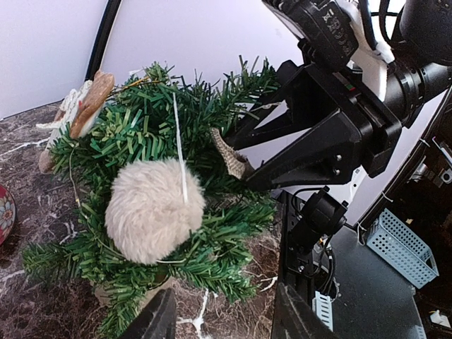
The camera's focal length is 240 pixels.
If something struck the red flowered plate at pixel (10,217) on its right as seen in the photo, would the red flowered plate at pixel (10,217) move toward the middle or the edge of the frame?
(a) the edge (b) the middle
a
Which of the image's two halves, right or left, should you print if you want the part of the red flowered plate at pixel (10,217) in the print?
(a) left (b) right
a
